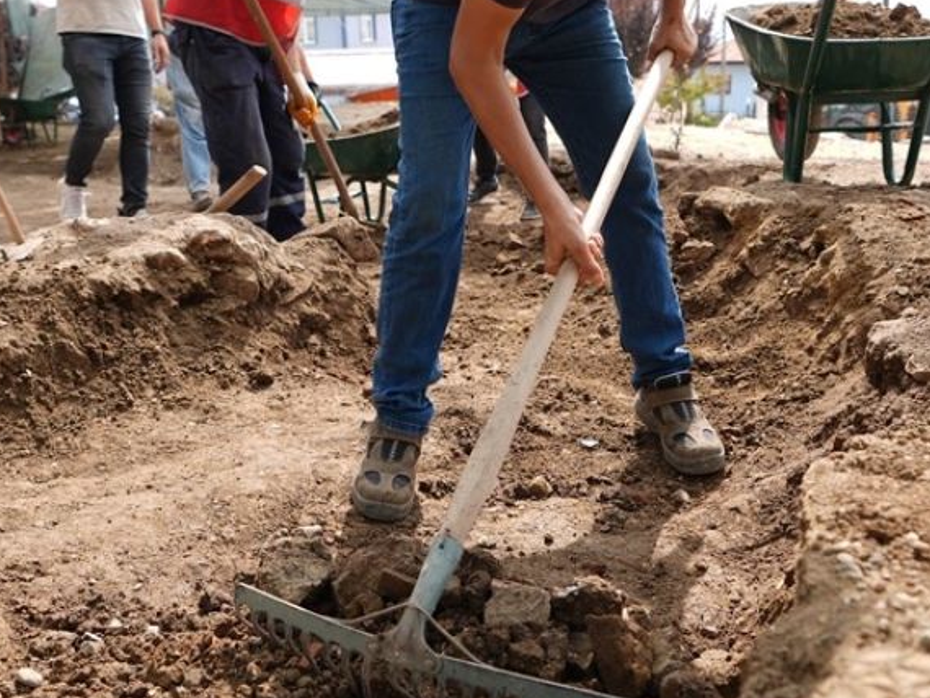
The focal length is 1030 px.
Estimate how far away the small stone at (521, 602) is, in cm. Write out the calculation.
Endpoints: (484, 606), (551, 606)
Real size ≈ 11.3 cm
Apparent size = 551 - 484 = 67 px
Depth = focal length · real size / apparent size = 1030 · 11.3 / 67 = 173.7 cm
